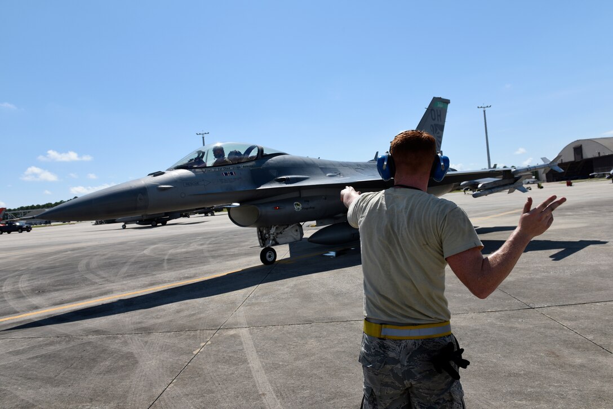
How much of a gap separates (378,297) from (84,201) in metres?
7.24

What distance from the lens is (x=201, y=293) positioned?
24.6 ft

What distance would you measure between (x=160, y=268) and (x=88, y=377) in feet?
23.5

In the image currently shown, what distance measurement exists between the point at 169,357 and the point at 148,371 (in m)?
0.35

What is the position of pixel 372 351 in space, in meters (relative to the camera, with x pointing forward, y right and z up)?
(1.88, 0.33, -0.74)

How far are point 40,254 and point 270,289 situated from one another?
48.5 ft

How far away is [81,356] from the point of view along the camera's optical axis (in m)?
4.66

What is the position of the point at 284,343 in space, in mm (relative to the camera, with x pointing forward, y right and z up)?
(4543, -269, -1686)

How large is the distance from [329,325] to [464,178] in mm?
9659

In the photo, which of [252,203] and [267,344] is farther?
[252,203]

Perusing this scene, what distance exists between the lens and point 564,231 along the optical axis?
11.7m

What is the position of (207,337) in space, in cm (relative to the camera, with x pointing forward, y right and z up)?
(498, -132, -176)

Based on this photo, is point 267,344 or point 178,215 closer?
point 267,344

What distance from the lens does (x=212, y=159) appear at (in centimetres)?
978

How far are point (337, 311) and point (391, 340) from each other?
12.9 ft

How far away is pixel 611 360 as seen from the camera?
11.8 ft

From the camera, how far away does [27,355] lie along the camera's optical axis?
4.86 meters

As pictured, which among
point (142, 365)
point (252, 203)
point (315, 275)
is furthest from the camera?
point (252, 203)

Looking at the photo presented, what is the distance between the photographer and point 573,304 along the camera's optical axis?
5168 millimetres

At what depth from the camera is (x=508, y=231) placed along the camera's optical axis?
1330 centimetres

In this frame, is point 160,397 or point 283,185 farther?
point 283,185

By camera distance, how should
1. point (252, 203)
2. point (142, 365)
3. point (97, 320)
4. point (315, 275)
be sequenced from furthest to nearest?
point (252, 203) > point (315, 275) > point (97, 320) > point (142, 365)

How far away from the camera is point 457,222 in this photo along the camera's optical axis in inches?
66.6
